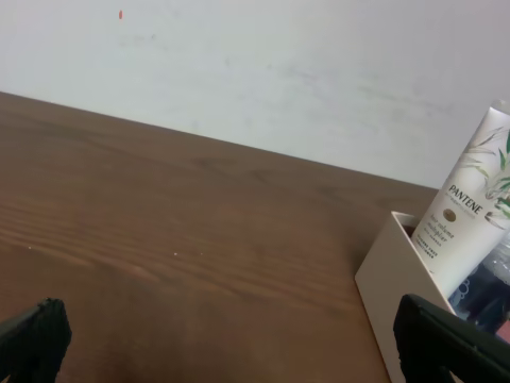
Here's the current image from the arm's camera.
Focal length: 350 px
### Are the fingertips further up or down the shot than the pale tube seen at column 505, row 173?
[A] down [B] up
A

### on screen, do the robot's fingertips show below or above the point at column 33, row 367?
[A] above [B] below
A

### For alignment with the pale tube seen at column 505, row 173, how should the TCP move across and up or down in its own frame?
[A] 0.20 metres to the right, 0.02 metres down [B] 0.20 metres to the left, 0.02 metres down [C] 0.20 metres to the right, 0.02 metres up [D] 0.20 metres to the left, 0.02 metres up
A

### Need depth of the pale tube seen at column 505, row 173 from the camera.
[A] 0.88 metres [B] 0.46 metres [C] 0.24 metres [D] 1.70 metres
C

